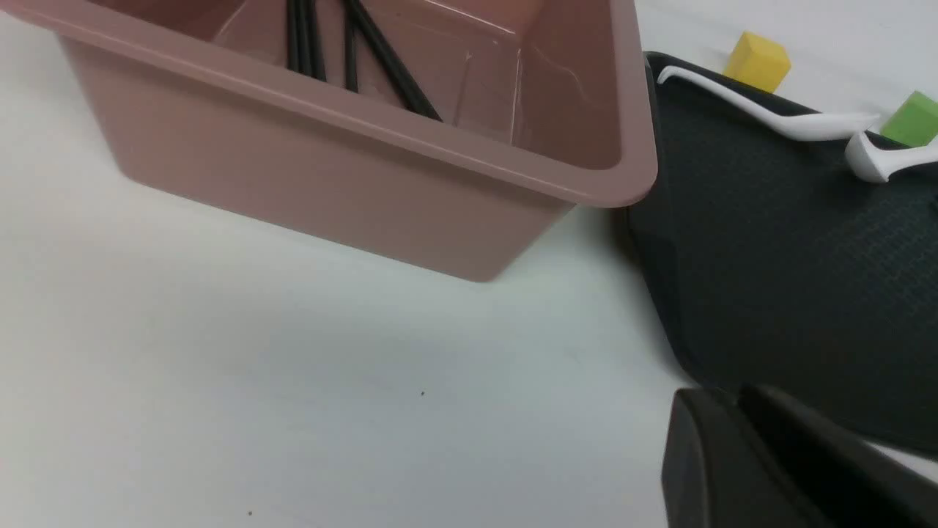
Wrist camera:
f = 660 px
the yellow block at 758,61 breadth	4.3 centimetres
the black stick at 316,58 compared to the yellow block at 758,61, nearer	the black stick
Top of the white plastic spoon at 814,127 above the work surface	3.1 centimetres
